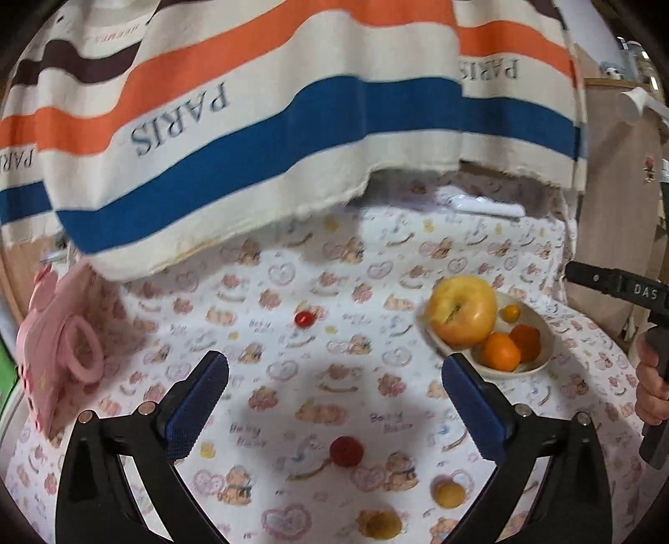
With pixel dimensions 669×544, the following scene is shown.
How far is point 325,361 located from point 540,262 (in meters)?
0.443

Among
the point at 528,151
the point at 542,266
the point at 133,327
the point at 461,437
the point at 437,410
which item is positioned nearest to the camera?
the point at 461,437

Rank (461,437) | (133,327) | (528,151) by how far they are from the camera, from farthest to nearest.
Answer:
(133,327) > (528,151) > (461,437)

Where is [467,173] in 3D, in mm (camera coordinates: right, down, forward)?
(272, -215, 436)

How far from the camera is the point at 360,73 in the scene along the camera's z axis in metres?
0.194

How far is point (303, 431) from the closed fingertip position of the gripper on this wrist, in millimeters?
126

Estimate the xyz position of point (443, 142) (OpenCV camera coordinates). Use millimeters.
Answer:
(118, -146, 227)

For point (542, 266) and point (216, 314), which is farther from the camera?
point (542, 266)

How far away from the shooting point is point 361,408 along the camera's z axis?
223 mm

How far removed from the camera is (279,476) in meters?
0.158

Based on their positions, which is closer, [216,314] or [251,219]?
[251,219]

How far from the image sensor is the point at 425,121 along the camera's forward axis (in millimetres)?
223

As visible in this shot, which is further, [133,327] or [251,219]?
[133,327]

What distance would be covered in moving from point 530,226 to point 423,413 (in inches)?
14.46

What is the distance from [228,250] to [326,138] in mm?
187

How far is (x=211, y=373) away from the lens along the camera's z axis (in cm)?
8.9

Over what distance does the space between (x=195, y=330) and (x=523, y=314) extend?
0.490 meters

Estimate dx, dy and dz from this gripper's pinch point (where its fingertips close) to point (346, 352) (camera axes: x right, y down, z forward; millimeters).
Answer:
(16, 52, 166)

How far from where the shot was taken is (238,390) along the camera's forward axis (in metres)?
0.240

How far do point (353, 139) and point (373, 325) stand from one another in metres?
0.235

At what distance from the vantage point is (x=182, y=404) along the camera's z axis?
66 mm

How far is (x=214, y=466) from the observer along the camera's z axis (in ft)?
0.520

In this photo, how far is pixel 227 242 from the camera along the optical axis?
0.297 meters

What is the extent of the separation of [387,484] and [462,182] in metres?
0.496

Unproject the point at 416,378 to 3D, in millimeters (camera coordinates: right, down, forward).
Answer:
(91, 107, 253)

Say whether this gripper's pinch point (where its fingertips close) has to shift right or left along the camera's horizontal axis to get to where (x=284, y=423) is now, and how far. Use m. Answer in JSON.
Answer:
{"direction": "left", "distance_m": 0.044}

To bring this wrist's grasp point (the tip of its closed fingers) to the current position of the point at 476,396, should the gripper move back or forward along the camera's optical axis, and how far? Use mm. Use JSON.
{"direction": "back", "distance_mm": 59}
